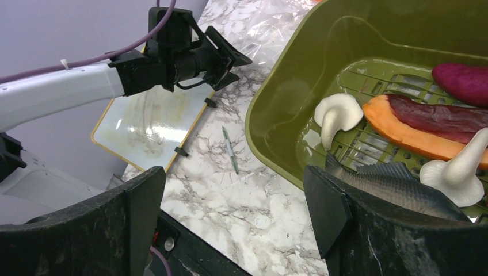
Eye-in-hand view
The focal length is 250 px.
<question>left shift needed to align gripper with the grey toy fish? (Y/N)</question>
<answer>N</answer>
<question>For alignment with the white mushroom at 338,115, what lateral step should the arm take?</question>
<answer>right: 6.2 inches</answer>
<question>how far do I still have to push forward to be even with the grey toy fish</question>
<answer>3.5 inches</answer>
